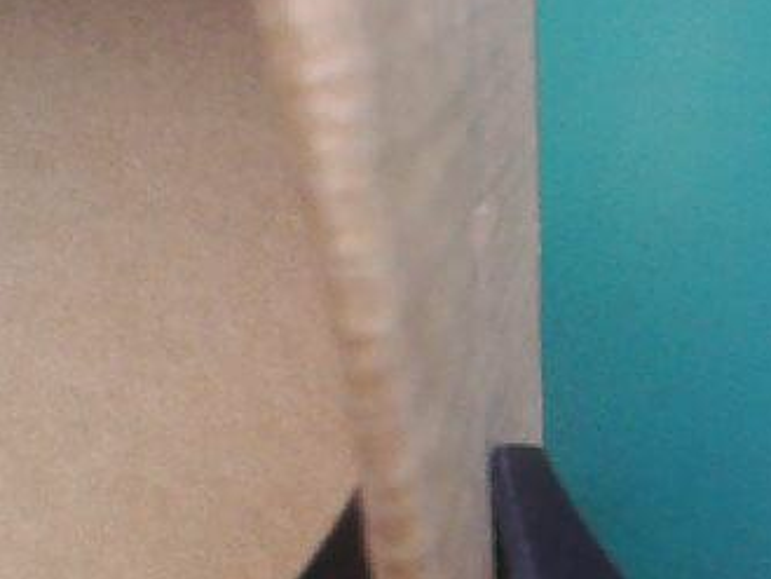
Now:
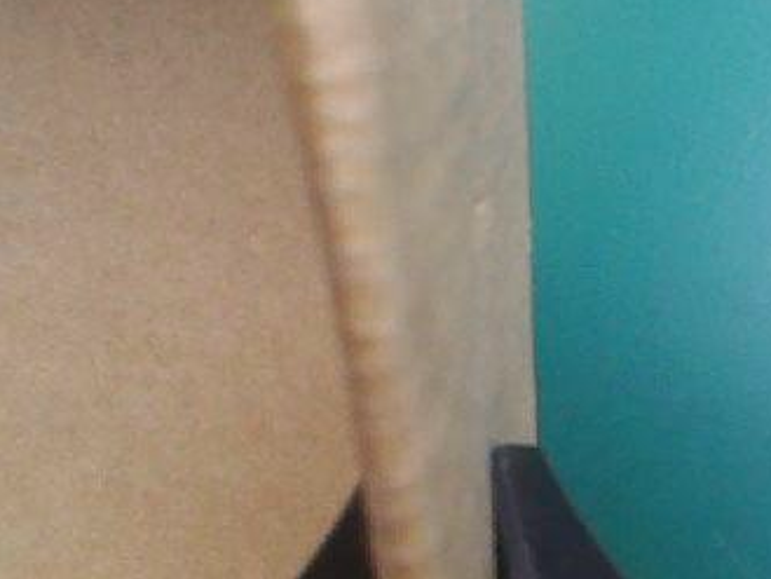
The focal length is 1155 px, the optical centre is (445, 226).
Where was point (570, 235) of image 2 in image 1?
out of view
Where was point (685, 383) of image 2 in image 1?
out of view
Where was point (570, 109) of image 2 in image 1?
out of view
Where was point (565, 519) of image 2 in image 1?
on the gripper
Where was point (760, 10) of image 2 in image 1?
out of view
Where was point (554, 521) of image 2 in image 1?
on the gripper
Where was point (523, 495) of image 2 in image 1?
on the gripper
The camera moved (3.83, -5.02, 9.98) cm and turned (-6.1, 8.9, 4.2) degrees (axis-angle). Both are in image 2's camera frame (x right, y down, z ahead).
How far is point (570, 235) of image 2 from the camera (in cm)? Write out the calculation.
Same point in image 1: out of view, so can't triangulate
Depth: about 37.5 cm
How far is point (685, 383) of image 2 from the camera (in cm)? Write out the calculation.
Same point in image 1: out of view, so can't triangulate
Depth: about 34.7 cm
